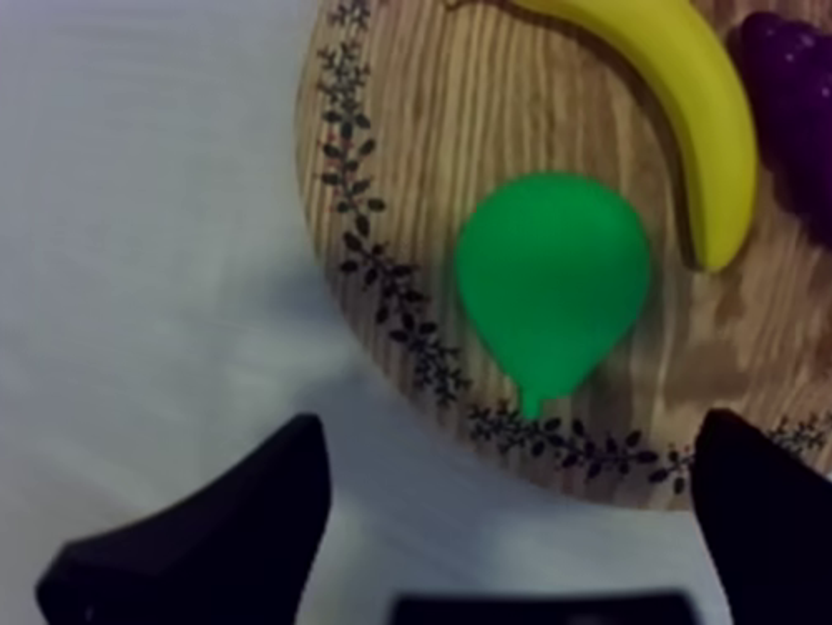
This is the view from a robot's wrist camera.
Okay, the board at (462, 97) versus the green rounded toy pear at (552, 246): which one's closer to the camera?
the green rounded toy pear
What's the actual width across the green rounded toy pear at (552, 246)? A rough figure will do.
about 7 cm
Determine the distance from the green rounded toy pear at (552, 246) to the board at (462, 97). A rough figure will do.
about 9 cm
